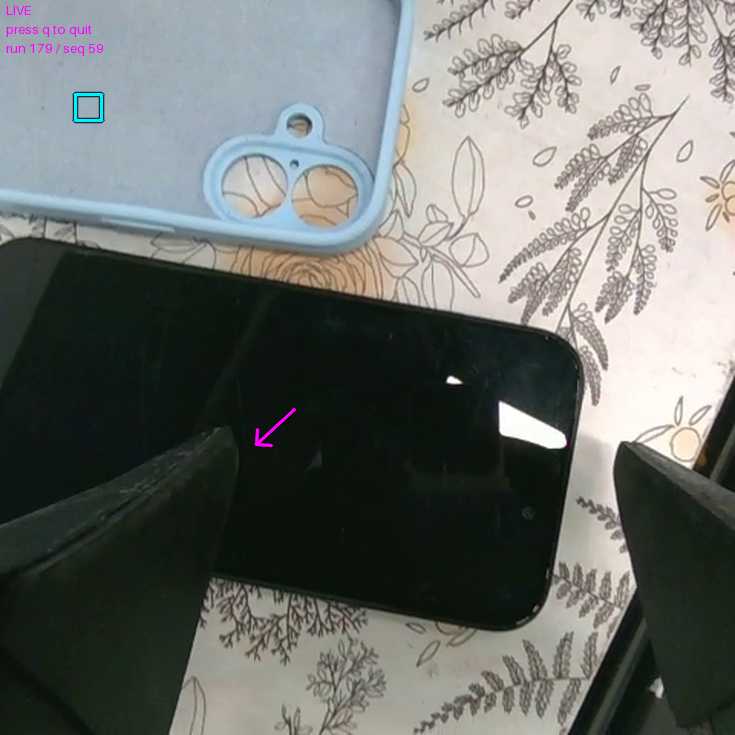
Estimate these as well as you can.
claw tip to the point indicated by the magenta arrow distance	0.041 meters
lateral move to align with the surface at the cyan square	0.086 meters to the left
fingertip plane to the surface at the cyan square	0.077 meters
